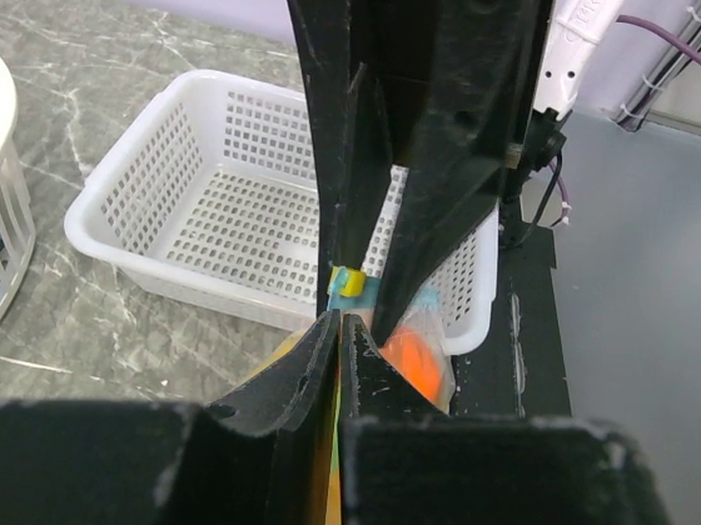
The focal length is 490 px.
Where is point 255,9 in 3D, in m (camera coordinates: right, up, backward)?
(-0.154, 0.412, -0.798)

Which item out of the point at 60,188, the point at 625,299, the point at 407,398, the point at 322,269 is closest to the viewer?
the point at 407,398

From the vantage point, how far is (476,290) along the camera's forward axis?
412mm

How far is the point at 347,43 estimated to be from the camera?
5.36 inches

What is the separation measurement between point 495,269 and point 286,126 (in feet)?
0.914

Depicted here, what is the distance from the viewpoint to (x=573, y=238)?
62.3 centimetres

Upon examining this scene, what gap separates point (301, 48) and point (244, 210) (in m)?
0.425

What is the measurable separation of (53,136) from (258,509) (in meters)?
0.640

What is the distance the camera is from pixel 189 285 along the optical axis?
36.6 cm

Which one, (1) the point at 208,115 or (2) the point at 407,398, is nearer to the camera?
(2) the point at 407,398

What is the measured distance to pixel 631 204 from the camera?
68.8 centimetres

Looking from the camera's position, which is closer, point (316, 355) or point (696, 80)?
point (316, 355)

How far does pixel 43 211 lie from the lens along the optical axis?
0.507 m

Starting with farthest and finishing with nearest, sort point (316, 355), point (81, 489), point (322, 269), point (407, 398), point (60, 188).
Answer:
point (60, 188)
point (322, 269)
point (316, 355)
point (407, 398)
point (81, 489)

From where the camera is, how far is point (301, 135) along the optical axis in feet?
1.797

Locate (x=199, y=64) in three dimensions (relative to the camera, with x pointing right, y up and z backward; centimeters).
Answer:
(-21.7, 28.6, -70.8)

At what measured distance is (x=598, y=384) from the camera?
49.4 centimetres

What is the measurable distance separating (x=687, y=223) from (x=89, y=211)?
2.463 ft

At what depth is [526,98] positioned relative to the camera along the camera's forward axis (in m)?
0.166

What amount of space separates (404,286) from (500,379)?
1.189 ft

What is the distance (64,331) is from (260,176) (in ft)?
0.879

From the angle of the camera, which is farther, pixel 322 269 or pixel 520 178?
pixel 520 178

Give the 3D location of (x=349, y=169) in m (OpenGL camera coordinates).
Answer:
(0.000, 0.029, -0.153)
